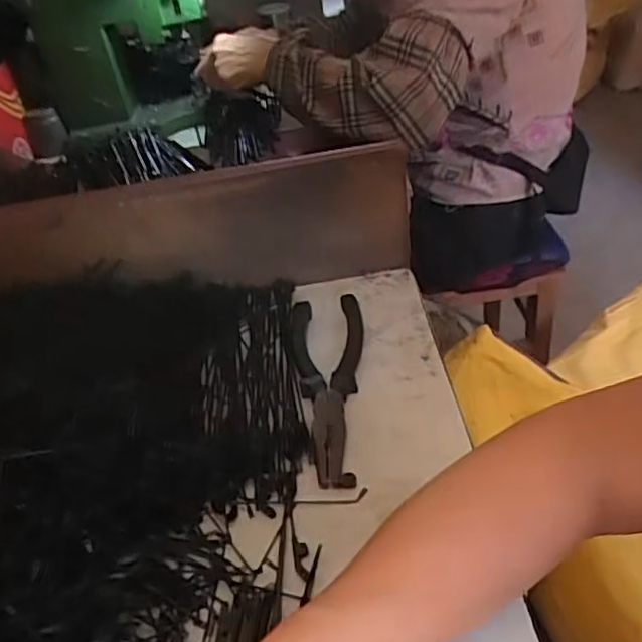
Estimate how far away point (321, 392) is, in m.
0.471
